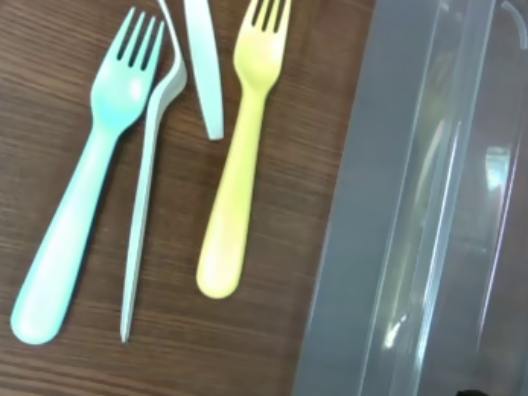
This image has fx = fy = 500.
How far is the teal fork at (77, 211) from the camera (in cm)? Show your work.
Real span ≈ 15.4 cm
Edges: (31, 343), (141, 33)
Span in pixels = √((141 − 31)² + (343 − 33)²) = 329 px
Distance from the camera = focal length × real span / span in pixels = 500 × 15.4 / 329 = 23.4 cm
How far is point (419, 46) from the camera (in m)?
0.280
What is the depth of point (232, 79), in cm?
25.0
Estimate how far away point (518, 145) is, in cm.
29.9
